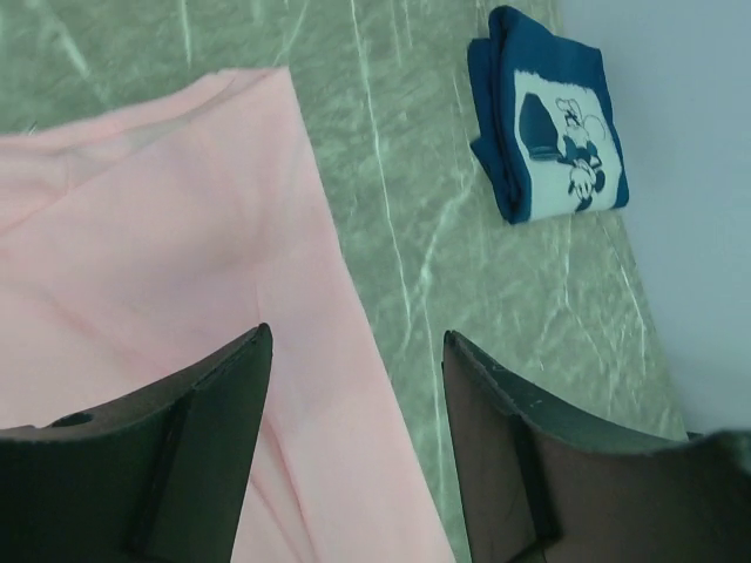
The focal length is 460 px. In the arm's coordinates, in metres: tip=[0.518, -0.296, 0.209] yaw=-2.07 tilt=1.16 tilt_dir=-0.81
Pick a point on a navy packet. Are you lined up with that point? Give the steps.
Navy packet: pixel (552, 119)
Going straight down, the gripper lands at: (205, 351)
Offset right in the picture ≈ 0.337 m
Offset up in the picture ≈ 0.258 m
Picture right, in the arm's axes = (cos(yaw), sin(yaw)) = (cos(-2.07), sin(-2.07)) = (-0.479, -0.878)
Picture up, in the arm's axes = (-sin(yaw), cos(yaw)) = (0.878, -0.479)
Move = offset right × picture right + offset up × picture up = 0.337 × (-0.479, -0.878) + 0.258 × (0.878, -0.479) = (0.065, -0.419) m
New position = tip + move = (0.518, -0.296) + (0.065, -0.419) = (0.583, -0.715) m
Distance to move = √(0.065² + (-0.419)²) = 0.424 m
Lined up (within 0.02 m)? 0.424 ≥ 0.02, so no
